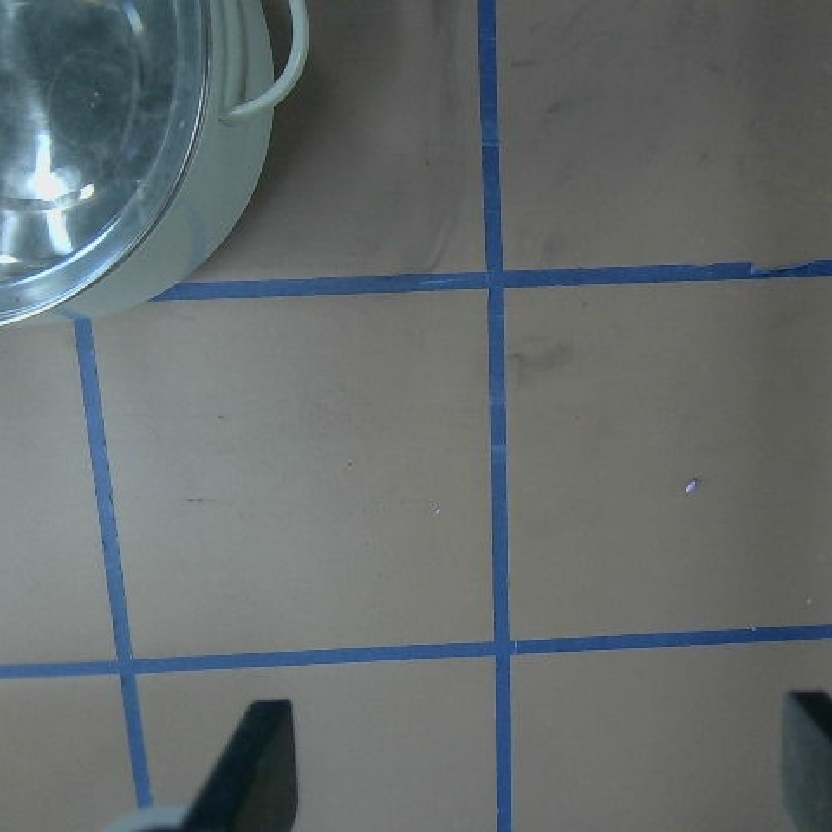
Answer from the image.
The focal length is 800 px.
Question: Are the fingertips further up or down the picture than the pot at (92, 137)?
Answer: The fingertips are further down in the picture.

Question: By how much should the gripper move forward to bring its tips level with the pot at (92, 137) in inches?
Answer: Approx. 8.5 in.

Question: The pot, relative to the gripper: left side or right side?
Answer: Going by the photo, left.

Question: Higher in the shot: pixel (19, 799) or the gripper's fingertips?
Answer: The gripper's fingertips are higher in the shot.

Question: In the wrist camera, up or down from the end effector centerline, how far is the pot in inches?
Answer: I'd say 6.5 in up.

